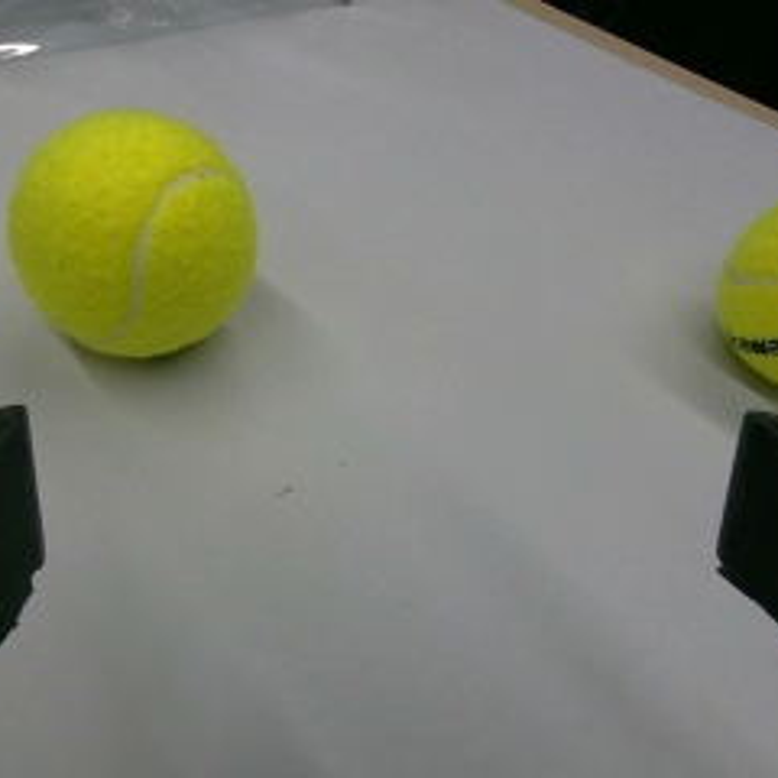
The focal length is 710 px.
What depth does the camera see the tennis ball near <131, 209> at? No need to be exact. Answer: 16 centimetres
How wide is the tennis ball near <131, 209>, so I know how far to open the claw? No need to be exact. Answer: 6 centimetres
